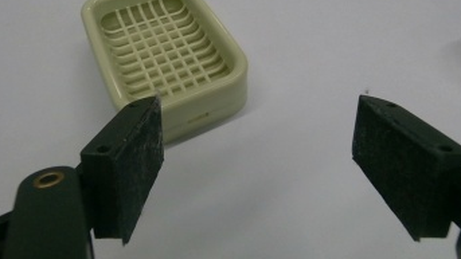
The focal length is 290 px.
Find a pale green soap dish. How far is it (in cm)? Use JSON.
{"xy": [165, 54], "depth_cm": 20.3}
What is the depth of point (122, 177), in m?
0.071
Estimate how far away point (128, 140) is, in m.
0.074
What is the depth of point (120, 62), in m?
0.200
